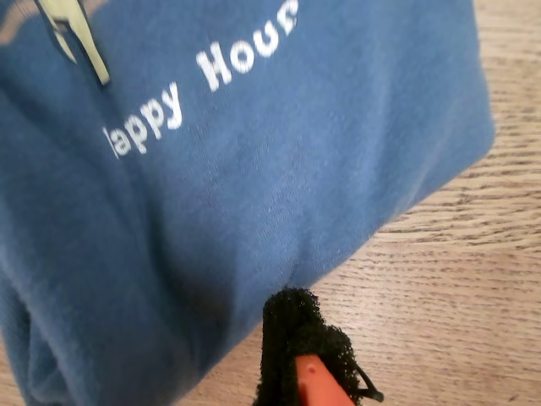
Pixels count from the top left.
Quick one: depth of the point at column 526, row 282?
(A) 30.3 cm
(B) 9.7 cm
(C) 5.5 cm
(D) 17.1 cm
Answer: B
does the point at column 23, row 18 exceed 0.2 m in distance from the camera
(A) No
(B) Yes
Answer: A
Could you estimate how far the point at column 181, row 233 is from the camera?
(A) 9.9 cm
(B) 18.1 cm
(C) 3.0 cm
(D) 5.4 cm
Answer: A
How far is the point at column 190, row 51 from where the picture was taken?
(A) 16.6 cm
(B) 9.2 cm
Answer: B
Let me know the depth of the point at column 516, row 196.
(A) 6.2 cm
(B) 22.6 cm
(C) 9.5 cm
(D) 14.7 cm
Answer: C
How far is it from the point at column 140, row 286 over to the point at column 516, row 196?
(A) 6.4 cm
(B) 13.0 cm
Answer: B
